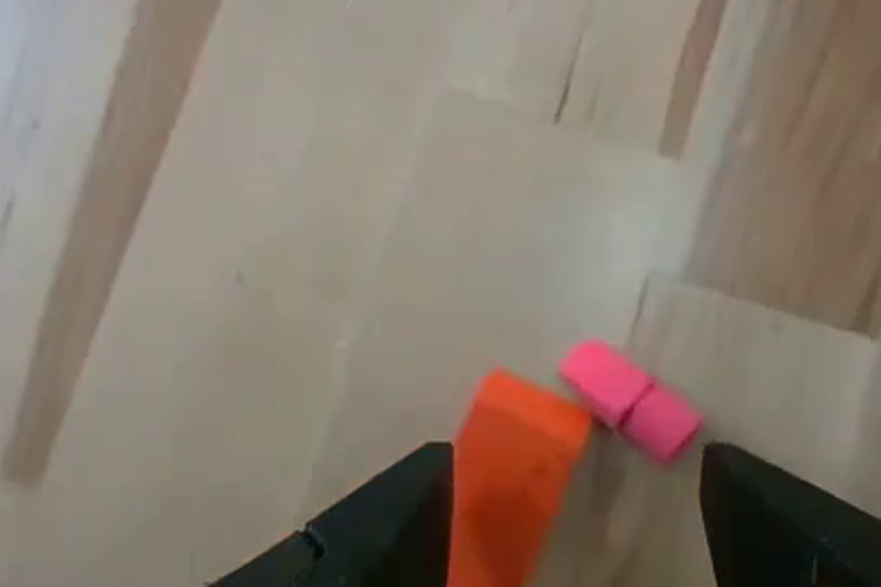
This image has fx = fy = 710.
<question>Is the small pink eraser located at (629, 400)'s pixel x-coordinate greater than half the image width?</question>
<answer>Yes.</answer>
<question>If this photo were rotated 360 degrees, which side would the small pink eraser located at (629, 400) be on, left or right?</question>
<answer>Right.</answer>
